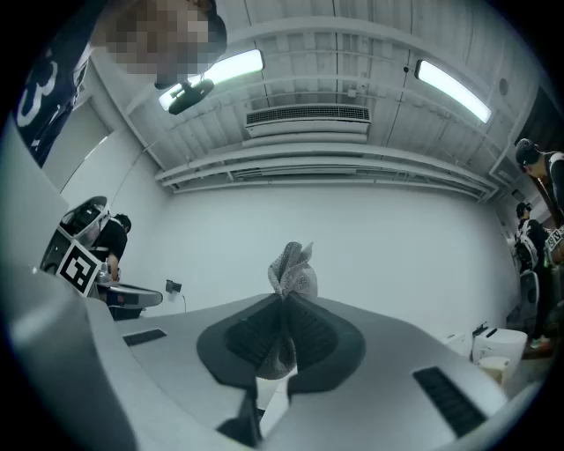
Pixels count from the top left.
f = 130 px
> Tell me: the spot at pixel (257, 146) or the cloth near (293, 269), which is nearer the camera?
cloth near (293, 269)
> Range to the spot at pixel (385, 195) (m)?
1.46
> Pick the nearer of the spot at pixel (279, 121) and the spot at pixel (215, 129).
spot at pixel (279, 121)
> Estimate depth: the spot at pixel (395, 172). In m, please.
1.48
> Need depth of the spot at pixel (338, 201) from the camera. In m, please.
1.54
